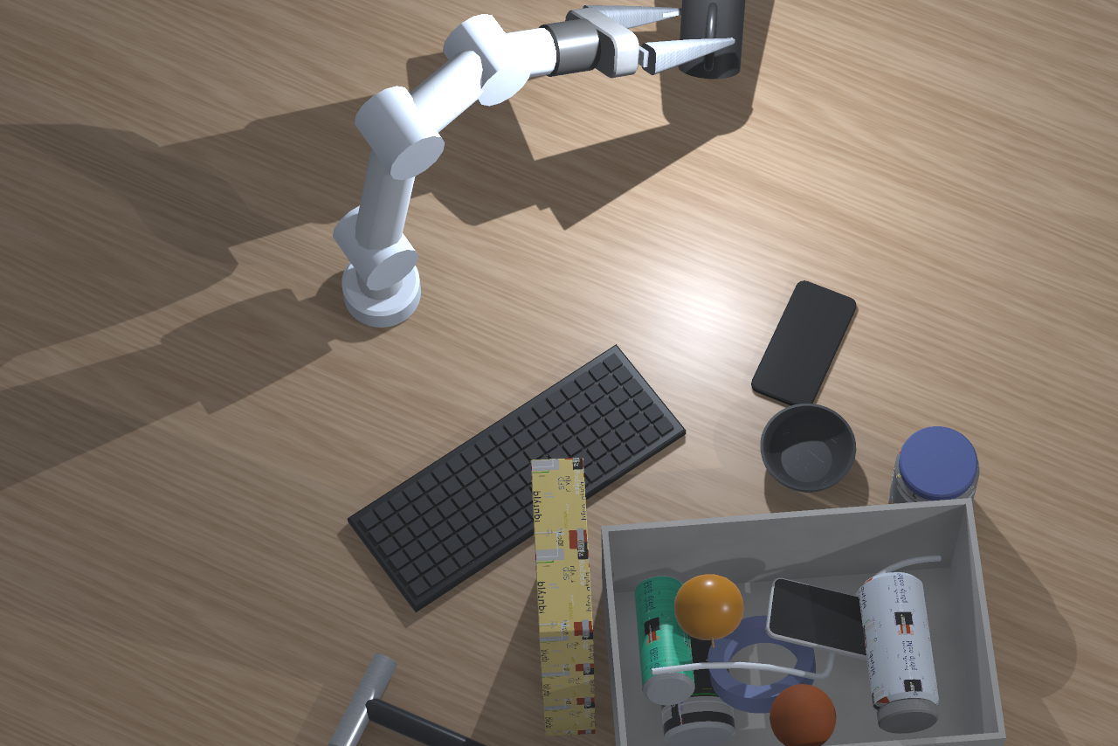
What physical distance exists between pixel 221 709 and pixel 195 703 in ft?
0.095

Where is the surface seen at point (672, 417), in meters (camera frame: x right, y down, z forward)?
(0.124, 0.048, 3.483)

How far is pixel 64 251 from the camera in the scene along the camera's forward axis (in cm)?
360.3

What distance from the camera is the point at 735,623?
3232mm

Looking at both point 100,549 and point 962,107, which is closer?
point 100,549

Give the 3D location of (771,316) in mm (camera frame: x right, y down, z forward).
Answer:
(237, -63, 3551)

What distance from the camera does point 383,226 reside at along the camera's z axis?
11.142ft

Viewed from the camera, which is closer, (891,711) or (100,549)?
(891,711)

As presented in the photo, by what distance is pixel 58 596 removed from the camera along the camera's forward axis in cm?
341.8

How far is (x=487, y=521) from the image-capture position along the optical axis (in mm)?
3429

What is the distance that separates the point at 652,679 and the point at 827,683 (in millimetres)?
235

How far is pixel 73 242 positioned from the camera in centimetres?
360.8

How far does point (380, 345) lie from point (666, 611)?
19.60 inches

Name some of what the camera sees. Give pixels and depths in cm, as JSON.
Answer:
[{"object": "mug", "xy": [714, 26], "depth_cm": 345.5}, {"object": "keyboard", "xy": [494, 479], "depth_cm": 345.1}]

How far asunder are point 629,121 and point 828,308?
1.085 ft

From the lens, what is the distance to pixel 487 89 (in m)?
3.355

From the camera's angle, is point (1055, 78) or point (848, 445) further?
point (1055, 78)

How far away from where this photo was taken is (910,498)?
3348mm
